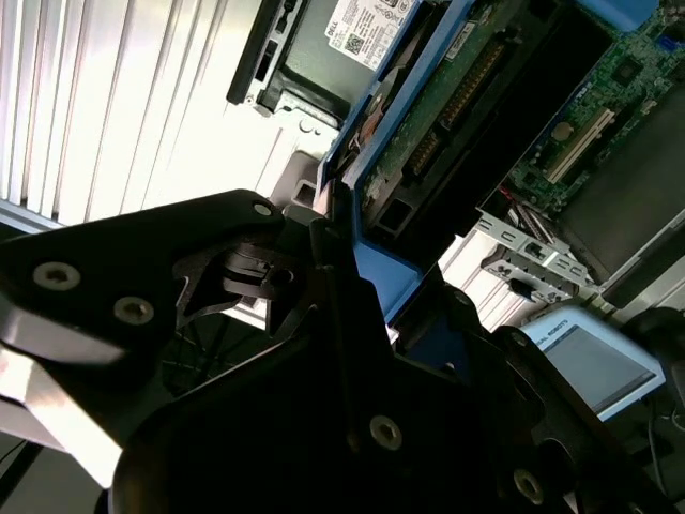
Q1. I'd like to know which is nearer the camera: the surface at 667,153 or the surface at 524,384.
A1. The surface at 524,384

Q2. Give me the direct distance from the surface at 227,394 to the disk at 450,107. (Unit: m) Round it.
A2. Roughly 0.10 m

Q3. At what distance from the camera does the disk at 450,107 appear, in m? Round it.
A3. Roughly 0.12 m

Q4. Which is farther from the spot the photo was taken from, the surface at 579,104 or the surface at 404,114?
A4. The surface at 579,104

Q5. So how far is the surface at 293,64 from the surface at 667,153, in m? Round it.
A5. Roughly 0.33 m

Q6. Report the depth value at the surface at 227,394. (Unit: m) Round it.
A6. Roughly 0.07 m

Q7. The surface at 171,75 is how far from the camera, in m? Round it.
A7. Roughly 0.44 m

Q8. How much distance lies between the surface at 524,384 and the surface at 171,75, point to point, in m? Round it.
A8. Roughly 0.46 m

